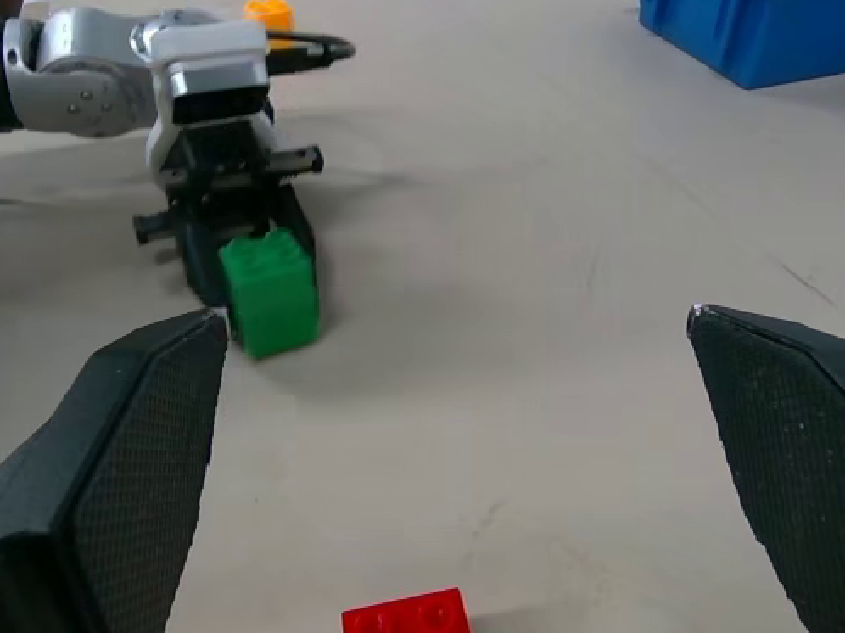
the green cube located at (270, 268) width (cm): 4
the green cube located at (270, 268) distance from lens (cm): 28
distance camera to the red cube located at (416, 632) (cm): 17
